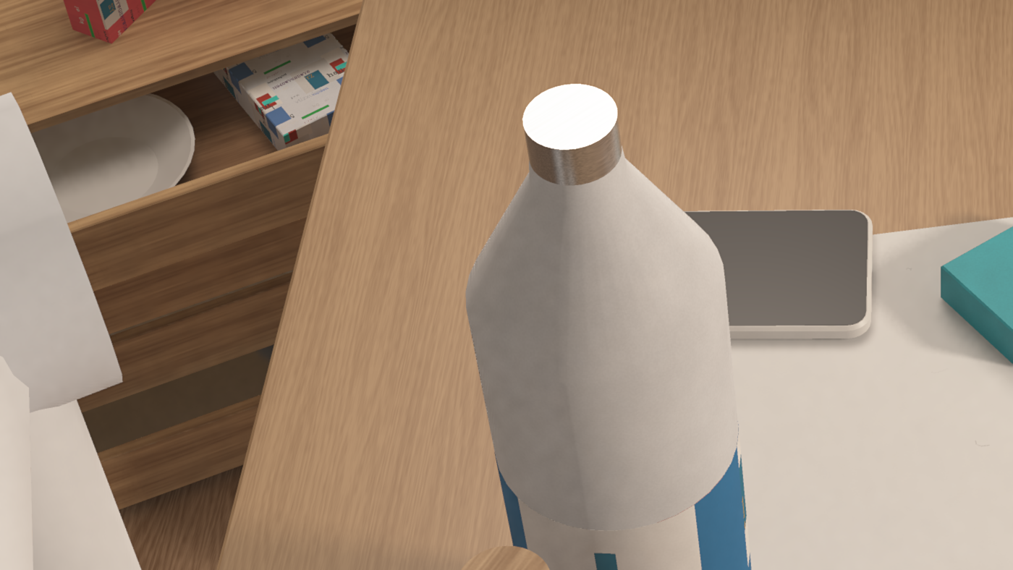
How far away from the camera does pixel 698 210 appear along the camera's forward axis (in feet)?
3.988

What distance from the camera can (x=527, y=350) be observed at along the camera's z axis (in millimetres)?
843

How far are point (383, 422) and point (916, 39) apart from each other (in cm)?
34.3

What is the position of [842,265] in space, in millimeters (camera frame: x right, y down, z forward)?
(153, -9, 1168)

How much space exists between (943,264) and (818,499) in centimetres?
14.7

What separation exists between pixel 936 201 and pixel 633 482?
37.5 centimetres

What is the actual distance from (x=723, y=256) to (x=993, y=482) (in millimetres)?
173

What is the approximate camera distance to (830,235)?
46.55 inches

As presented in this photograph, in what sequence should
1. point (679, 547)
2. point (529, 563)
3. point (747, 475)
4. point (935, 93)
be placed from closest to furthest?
point (529, 563) → point (679, 547) → point (747, 475) → point (935, 93)

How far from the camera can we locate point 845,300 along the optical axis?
3.785 feet

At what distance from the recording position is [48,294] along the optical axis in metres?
0.652

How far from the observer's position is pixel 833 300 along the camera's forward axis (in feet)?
3.788

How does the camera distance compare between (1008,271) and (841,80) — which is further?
(841,80)

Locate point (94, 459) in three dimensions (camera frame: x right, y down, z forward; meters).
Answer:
(-0.115, 0.049, 0.716)

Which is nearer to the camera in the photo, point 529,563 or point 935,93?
point 529,563

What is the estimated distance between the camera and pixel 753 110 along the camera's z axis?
1258 mm

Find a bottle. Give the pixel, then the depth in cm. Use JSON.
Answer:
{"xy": [607, 359], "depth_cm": 83.6}

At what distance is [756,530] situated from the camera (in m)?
1.082
